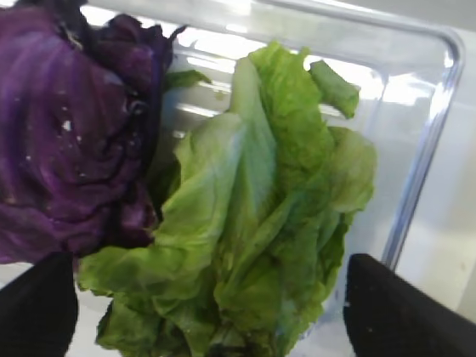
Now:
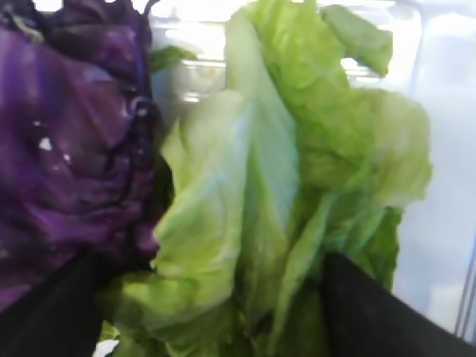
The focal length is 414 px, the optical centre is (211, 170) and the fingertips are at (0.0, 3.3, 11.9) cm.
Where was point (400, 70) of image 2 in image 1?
[363, 116]
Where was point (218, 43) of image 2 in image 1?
[229, 74]
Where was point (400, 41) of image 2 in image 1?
[368, 93]
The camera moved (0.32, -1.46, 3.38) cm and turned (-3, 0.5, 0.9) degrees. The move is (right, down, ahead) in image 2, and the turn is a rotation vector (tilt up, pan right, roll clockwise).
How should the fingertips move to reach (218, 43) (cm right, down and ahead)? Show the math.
Same point in image 1: (229, 74)
Lens distortion: too large to triangulate
Estimated depth ≈ 12.9 cm
Right of the camera = (x - centre x) · depth / focal length = (218 - 211) · 12.9 / 414 = 0.2 cm
Down from the camera = (y - centre y) · depth / focal length = (43 - 170) · 12.9 / 414 = -4.0 cm
From the fingertips = (right, down, depth) - fingertips = (0.2, -4.0, 12.9) - (0.0, 3.3, 11.9) = (0.2, -7.3, 1.0) cm
Between the fingers? no
